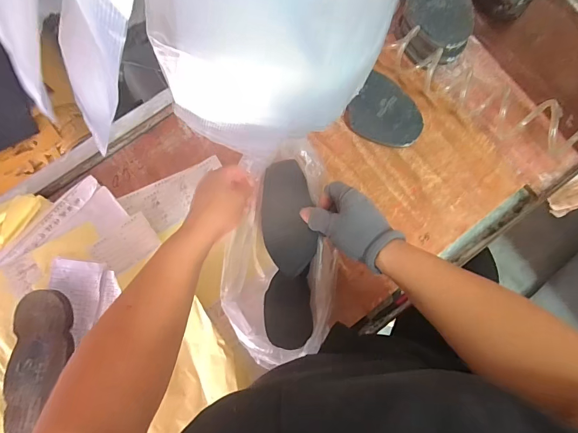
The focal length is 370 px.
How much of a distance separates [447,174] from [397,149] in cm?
9.2

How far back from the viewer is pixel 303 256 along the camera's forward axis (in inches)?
16.84

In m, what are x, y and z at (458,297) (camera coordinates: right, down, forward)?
(0.150, 0.072, 0.326)

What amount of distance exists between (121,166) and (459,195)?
0.56m

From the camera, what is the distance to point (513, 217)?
2.027 feet

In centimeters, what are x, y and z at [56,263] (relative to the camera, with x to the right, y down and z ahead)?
(-36.4, 7.4, 58.1)

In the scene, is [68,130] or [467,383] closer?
[467,383]

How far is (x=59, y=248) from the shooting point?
58.6 centimetres

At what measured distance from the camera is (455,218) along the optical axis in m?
0.60

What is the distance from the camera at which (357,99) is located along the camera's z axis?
611mm

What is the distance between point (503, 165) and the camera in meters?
0.61

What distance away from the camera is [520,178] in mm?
610

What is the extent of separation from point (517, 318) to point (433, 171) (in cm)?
35.8

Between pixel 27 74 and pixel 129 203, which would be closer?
pixel 129 203

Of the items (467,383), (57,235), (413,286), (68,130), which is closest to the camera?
(467,383)

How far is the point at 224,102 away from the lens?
0.855 feet

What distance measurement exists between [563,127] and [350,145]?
351mm

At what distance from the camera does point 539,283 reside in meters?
1.24

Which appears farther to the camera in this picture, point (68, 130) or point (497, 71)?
point (68, 130)

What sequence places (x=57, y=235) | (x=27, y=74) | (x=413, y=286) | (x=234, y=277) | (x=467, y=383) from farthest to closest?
1. (x=27, y=74)
2. (x=57, y=235)
3. (x=234, y=277)
4. (x=413, y=286)
5. (x=467, y=383)

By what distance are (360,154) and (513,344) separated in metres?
0.39

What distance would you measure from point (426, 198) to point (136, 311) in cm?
46.9

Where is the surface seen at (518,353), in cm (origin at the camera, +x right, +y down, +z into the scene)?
(17.8, 10.6, 28.6)
